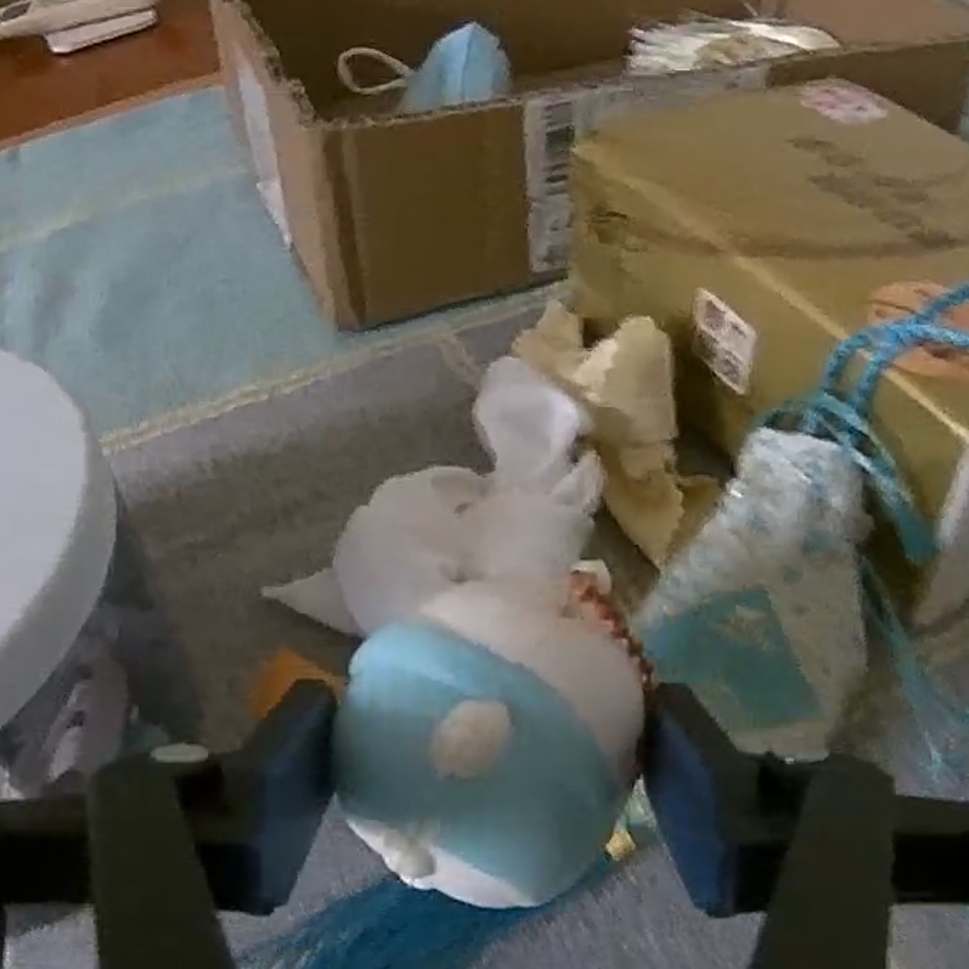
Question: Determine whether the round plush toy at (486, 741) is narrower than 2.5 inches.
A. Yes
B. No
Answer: A.

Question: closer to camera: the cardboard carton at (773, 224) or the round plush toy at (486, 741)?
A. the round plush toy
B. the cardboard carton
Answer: A.

